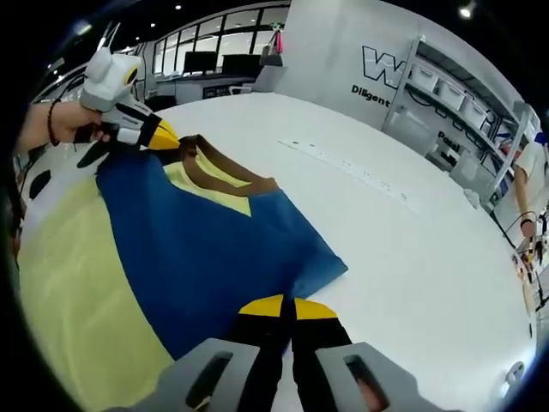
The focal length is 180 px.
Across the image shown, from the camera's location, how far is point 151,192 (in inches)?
5.63

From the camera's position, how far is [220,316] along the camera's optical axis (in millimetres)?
97

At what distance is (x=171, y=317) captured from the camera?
0.282 ft

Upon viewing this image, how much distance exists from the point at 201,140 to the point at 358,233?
0.23 metres

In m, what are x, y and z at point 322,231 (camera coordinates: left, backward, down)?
(-0.038, -0.179, 0.016)

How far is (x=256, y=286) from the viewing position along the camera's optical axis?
11.6cm

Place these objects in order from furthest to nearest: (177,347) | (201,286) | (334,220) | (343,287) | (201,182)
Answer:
(334,220) > (201,182) > (343,287) > (201,286) > (177,347)

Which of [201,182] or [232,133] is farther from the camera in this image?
[232,133]

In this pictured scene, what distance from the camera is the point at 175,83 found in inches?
58.40

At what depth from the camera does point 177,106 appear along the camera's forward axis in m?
0.45

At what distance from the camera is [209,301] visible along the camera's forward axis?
4.00 inches

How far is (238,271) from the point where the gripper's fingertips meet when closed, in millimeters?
47

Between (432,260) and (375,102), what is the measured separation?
7.854ft

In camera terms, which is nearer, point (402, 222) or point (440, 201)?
point (402, 222)

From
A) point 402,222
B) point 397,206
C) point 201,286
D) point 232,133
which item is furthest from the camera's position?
point 232,133

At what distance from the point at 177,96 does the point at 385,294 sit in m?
2.53

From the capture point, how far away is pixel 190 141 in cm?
21.3

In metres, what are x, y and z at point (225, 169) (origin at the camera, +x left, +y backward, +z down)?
(0.068, -0.195, -0.052)

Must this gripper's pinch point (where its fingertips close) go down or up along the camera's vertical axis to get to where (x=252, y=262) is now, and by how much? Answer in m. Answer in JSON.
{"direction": "up", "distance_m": 0.021}

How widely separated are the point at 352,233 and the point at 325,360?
152 mm

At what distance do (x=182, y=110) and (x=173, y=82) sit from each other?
2.03 meters

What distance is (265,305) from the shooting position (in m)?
0.09

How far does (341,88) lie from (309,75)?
47.0 centimetres

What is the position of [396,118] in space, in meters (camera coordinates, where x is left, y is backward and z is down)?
(-1.053, -1.288, -0.917)

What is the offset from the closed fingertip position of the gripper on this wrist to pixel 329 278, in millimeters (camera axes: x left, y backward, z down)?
(-23, -3, -7)

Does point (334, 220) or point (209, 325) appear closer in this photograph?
point (209, 325)

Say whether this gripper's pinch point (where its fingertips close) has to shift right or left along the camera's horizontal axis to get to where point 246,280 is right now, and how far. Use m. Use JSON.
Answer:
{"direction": "left", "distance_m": 0.038}
